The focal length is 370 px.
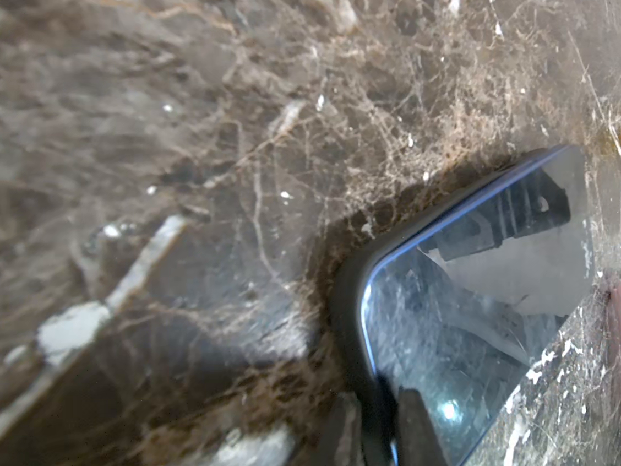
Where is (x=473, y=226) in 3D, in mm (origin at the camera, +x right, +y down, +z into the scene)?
(53, -2, 112)

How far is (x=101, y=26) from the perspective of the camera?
2.86 inches

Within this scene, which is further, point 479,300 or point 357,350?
point 479,300

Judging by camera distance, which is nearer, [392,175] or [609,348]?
[392,175]

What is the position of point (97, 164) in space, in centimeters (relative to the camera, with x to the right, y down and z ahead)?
(-3.6, -1.2, 7.3)

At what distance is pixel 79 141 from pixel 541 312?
0.524ft

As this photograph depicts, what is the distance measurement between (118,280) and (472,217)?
3.69 inches

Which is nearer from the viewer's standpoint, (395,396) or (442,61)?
(395,396)

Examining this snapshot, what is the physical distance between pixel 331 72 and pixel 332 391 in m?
0.080

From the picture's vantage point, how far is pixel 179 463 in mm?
80

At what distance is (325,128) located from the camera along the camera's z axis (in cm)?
9.9

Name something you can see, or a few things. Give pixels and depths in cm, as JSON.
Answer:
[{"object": "worktop", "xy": [196, 101], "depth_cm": 8.1}]

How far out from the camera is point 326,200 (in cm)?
9.9

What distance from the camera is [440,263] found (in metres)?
0.103

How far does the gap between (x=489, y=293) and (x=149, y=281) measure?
0.099m

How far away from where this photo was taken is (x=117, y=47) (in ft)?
0.242

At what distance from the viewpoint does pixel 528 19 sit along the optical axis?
0.555 ft

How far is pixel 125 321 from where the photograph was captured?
75mm
